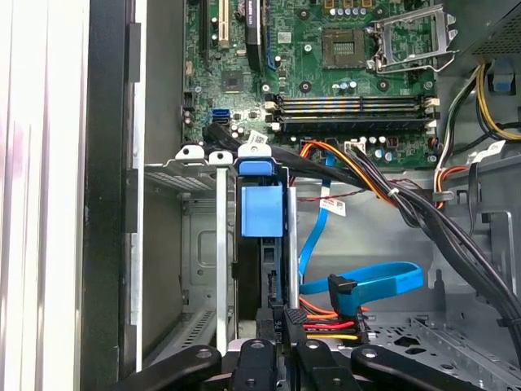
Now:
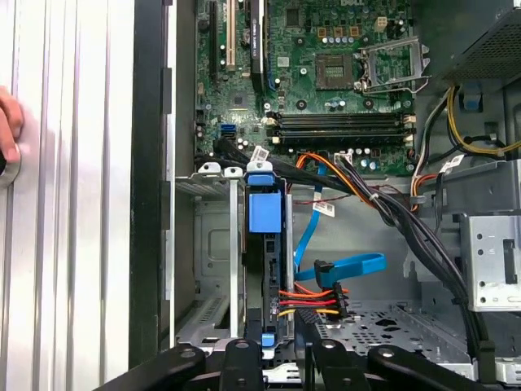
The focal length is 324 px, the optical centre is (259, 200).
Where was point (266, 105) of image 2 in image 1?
[265, 87]
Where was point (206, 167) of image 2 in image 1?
[186, 151]
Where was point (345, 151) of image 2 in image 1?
[357, 140]
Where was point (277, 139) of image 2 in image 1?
[277, 125]
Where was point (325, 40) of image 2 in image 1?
[333, 11]
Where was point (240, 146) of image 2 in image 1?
[234, 133]
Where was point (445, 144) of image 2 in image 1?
[473, 132]
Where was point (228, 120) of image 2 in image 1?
[220, 105]
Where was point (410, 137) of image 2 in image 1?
[433, 123]
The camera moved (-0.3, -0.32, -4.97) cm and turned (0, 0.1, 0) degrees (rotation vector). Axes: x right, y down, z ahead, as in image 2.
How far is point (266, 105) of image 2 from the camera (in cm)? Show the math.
In image 1: (265, 87)
Lens distortion: small
Corrected for the turn = (265, 87) rotated by (0, -0.1, 0) degrees = (264, 87)
Disparity in y = 87 - 105 = -18 px
Pixels from centre = 87 - 200 = -113 px
Depth = (focal length * move down - pixels from centre * move ahead) / disparity = (324 * (-0.32) - (-113) * (-4.97)) / (-18) = (-103.68 - 561.61) / (-18) = -665.29 / (-18) = 37.0 cm
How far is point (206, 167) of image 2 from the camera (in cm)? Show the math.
In image 1: (186, 151)
Lens distortion: small
Corrected for the turn = (186, 151) rotated by (0, -0.1, 0) degrees = (185, 151)
Disparity in x = 185 - 206 = -21 px
Pixels from centre = 185 - 259 = -74 px
Depth = (focal length * move right - pixels from centre * move ahead) / disparity = (324 * (-0.3) - (-74) * (-4.97)) / (-21) = (-97.2 - 367.78) / (-21) = -464.98 / (-21) = 22.1 cm
